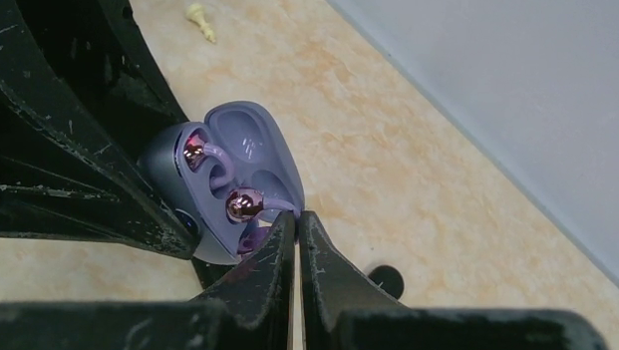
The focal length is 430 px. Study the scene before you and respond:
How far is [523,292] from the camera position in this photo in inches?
21.55

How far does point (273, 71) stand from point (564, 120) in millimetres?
384

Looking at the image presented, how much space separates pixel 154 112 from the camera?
0.168 metres

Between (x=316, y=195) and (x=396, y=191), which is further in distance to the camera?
(x=396, y=191)

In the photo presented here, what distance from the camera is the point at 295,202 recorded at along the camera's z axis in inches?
7.16

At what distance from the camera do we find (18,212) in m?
0.153

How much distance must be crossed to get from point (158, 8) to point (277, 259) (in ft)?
1.581

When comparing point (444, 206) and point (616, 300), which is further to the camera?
point (616, 300)

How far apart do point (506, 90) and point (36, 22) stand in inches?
22.35

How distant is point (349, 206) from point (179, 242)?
346 millimetres

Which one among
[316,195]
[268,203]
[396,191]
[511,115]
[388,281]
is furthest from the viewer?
[511,115]

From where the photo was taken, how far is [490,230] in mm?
566

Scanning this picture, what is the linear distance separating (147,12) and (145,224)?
410 millimetres

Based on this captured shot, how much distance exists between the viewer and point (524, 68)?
546mm

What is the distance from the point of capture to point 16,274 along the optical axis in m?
0.346

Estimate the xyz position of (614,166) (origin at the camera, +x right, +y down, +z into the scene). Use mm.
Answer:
(398, -12, 555)

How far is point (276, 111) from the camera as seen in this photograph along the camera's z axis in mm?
505

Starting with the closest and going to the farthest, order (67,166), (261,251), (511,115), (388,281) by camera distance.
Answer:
(261,251) < (67,166) < (388,281) < (511,115)

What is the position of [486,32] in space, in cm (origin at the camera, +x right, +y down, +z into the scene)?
(22.9, -18.3, 54.6)

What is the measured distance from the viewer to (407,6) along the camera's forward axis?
588 mm

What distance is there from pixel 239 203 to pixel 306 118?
0.360 meters

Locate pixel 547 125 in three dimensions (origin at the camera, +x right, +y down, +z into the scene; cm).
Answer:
(32.2, -6.7, 57.5)

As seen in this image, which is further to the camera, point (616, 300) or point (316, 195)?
point (616, 300)
